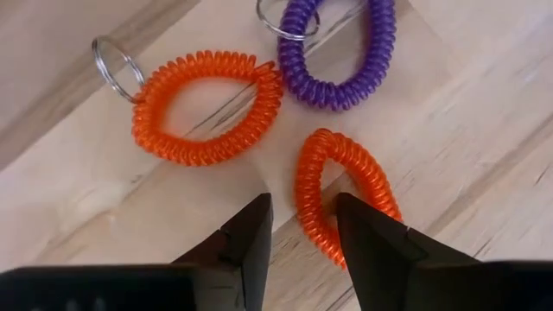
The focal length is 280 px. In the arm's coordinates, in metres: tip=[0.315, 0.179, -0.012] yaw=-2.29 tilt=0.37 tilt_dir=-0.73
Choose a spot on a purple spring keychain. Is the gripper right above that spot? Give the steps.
Purple spring keychain: at (323, 94)
Spot straight below the gripper: (307, 204)
Offset right in the picture ~ 0.003 m
Offset up in the picture ~ 0.040 m
Picture right, in the arm's axes = (cos(yaw), sin(yaw)) = (cos(-2.29), sin(-2.29)) = (-0.659, -0.752)
Picture up, in the arm's axes = (-sin(yaw), cos(yaw)) = (0.752, -0.659)
Move = offset right * picture right + offset up * picture up = 0.003 * (-0.659, -0.752) + 0.040 * (0.752, -0.659) = (0.028, -0.029) m
New position = tip + move = (0.315, 0.179) + (0.028, -0.029) = (0.343, 0.150) m
Length of the move = sqrt(0.028**2 + (-0.029)**2) = 0.040 m
Lined up (within 0.02 m)? 0.040 >= 0.02, so no
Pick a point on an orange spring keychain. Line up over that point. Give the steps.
Orange spring keychain: at (225, 64)
Spot straight below the gripper: (307, 204)
Offset right in the picture ~ -0.030 m
Offset up in the picture ~ 0.049 m
Picture right, in the arm's axes = (cos(yaw), sin(yaw)) = (cos(-2.29), sin(-2.29)) = (-0.659, -0.752)
Picture up, in the arm's axes = (-sin(yaw), cos(yaw)) = (0.752, -0.659)
Move = offset right * picture right + offset up * picture up = -0.030 * (-0.659, -0.752) + 0.049 * (0.752, -0.659) = (0.057, -0.010) m
New position = tip + move = (0.315, 0.179) + (0.057, -0.010) = (0.372, 0.169) m
Length of the move = sqrt(0.057**2 + (-0.010)**2) = 0.058 m
Already lined up (within 0.02 m)? 0.058 >= 0.02, so no
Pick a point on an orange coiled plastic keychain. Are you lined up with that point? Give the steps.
Orange coiled plastic keychain: at (327, 145)
Spot straight below the gripper: (307, 204)
Offset right in the picture ~ 0.004 m
Offset up in the picture ~ 0.022 m
Picture right, in the arm's axes = (cos(yaw), sin(yaw)) = (cos(-2.29), sin(-2.29)) = (-0.659, -0.752)
Picture up, in the arm's axes = (-sin(yaw), cos(yaw)) = (0.752, -0.659)
Move = offset right * picture right + offset up * picture up = 0.004 * (-0.659, -0.752) + 0.022 * (0.752, -0.659) = (0.014, -0.018) m
New position = tip + move = (0.315, 0.179) + (0.014, -0.018) = (0.329, 0.161) m
Length of the move = sqrt(0.014**2 + (-0.018)**2) = 0.023 m
Lined up (within 0.02 m)? 0.023 >= 0.02, so no
